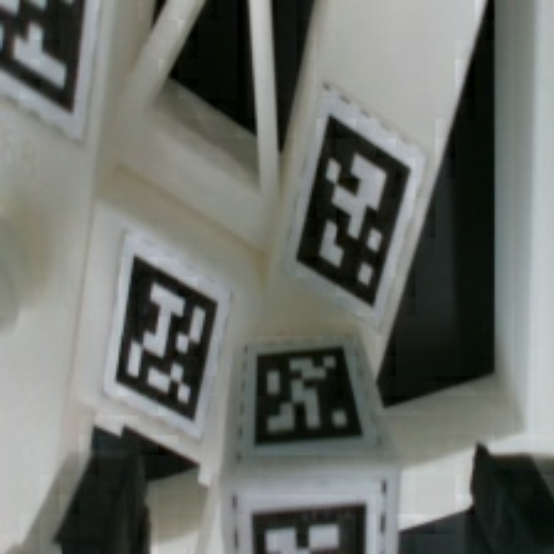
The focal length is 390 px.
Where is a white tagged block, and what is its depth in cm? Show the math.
Position in the image: (310, 466)
Edges: (228, 446), (389, 446)
Span in pixels = 389 - 228 = 161 px
Physical span ~ 2.5 cm
Distance from the camera = focal length * physical span / span in pixels = 390 * 2.5 / 161 = 6.1 cm
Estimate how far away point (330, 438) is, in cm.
6.1
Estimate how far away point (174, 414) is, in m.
0.097
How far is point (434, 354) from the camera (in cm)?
20.8
